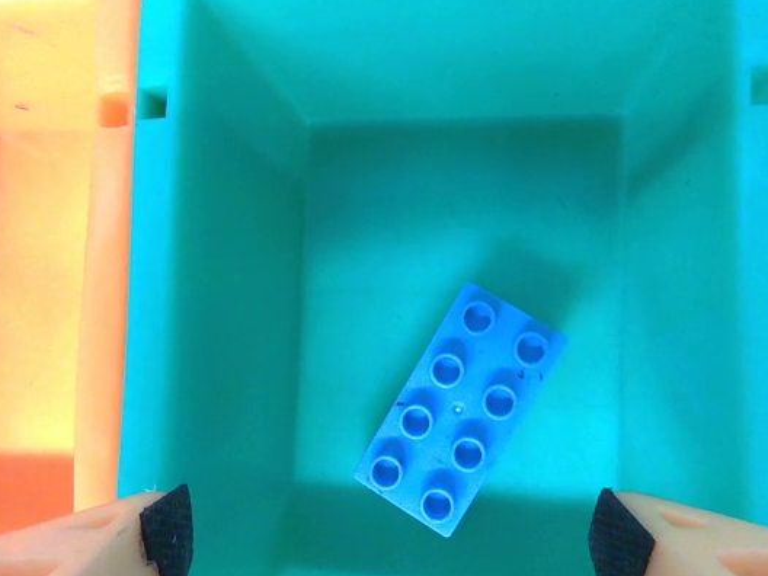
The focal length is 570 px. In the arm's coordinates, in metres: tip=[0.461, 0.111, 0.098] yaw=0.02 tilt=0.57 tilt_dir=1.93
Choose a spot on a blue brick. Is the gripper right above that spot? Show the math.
Blue brick: pixel (461, 406)
Where the gripper would land: (435, 453)
Gap right in the image ≈ 0.007 m
Gap up in the image ≈ 0.013 m
Image right, in the arm's axes = (cos(yaw), sin(yaw)) = (cos(0.02), sin(0.02)) = (1.000, 0.020)
Image up, in the arm's axes = (-sin(yaw), cos(yaw)) = (-0.020, 1.000)
Move = gap right · image right + gap up · image up = 0.007 · (1.000, 0.020) + 0.013 · (-0.020, 1.000) = (0.007, 0.013) m
Target = tip + move = (0.461, 0.111) + (0.007, 0.013) = (0.468, 0.124) m
Length of the move = √(0.007² + 0.013²) = 0.015 m
Lined up (within 0.02 m)? 0.015 < 0.02, so yes
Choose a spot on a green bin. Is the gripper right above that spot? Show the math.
Green bin: pixel (226, 239)
Where the gripper would land: (435, 453)
Gap right in the image ≈ -0.045 m
Gap up in the image ≈ 0.054 m
Image right, in the arm's axes = (cos(yaw), sin(yaw)) = (cos(0.02), sin(0.02)) = (1.000, 0.020)
Image up, in the arm's axes = (-sin(yaw), cos(yaw)) = (-0.020, 1.000)
Move = gap right · image right + gap up · image up = -0.045 · (1.000, 0.020) + 0.054 · (-0.020, 1.000) = (-0.046, 0.053) m
Target = tip + move = (0.461, 0.111) + (-0.046, 0.053) = (0.415, 0.164) m
Length of the move = √((-0.046)² + 0.053²) = 0.070 m
Lined up (within 0.02 m)? 0.070 ≥ 0.02, so no
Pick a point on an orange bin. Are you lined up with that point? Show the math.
Orange bin: pixel (22, 239)
Where the gripper would land: (435, 453)
Gap right in the image ≈ -0.155 m
Gap up in the image ≈ 0.069 m
Image right, in the arm's axes = (cos(yaw), sin(yaw)) = (cos(0.02), sin(0.02)) = (1.000, 0.020)
Image up, in the arm's axes = (-sin(yaw), cos(yaw)) = (-0.020, 1.000)
Move = gap right · image right + gap up · image up = -0.155 · (1.000, 0.020) + 0.069 · (-0.020, 1.000) = (-0.156, 0.066) m
Target = tip + move = (0.461, 0.111) + (-0.156, 0.066) = (0.305, 0.177) m
Length of the move = √((-0.156)² + 0.066²) = 0.169 m
Lined up (within 0.02 m)? 0.169 ≥ 0.02, so no
